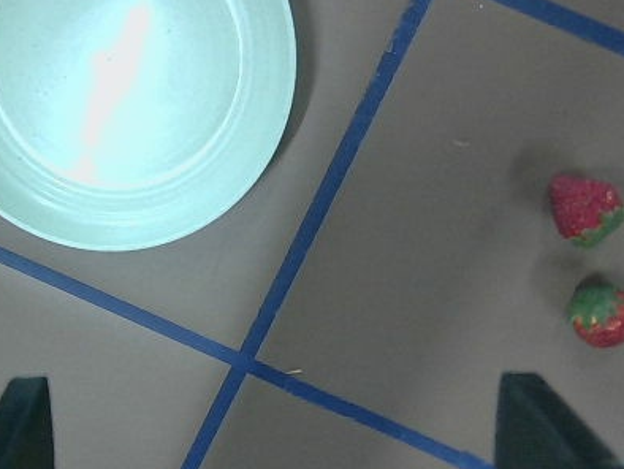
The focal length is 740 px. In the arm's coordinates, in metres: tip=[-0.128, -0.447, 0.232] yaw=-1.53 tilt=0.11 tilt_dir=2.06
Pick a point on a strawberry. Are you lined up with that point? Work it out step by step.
Strawberry: at (588, 206)
Where the gripper would land: (297, 170)
Offset right in the image ≈ 0.138 m
Offset up in the image ≈ -0.012 m
Image right, in the arm's axes = (cos(yaw), sin(yaw)) = (cos(-1.53), sin(-1.53)) = (0.041, -0.999)
Image up, in the arm's axes = (-sin(yaw), cos(yaw)) = (0.999, 0.041)
Move = offset right × image right + offset up × image up = 0.138 × (0.041, -0.999) + (-0.012) × (0.999, 0.041) = (-0.006, -0.138) m
Target = tip + move = (-0.128, -0.447) + (-0.006, -0.138) = (-0.134, -0.585) m
Length of the move = √((-0.006)² + (-0.138)²) = 0.138 m
Lined up (within 0.02 m)? 0.138 ≥ 0.02, so no
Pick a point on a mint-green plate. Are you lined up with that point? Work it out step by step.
Mint-green plate: at (102, 26)
Where the gripper would land: (297, 170)
Offset right in the image ≈ -0.100 m
Offset up in the image ≈ 0.076 m
Image right, in the arm's axes = (cos(yaw), sin(yaw)) = (cos(-1.53), sin(-1.53)) = (0.041, -0.999)
Image up, in the arm's axes = (-sin(yaw), cos(yaw)) = (0.999, 0.041)
Move = offset right × image right + offset up × image up = -0.100 × (0.041, -0.999) + 0.076 × (0.999, 0.041) = (0.072, 0.103) m
Target = tip + move = (-0.128, -0.447) + (0.072, 0.103) = (-0.056, -0.344) m
Length of the move = √(0.072² + 0.103²) = 0.126 m
Lined up (within 0.02 m)? 0.126 ≥ 0.02, so no
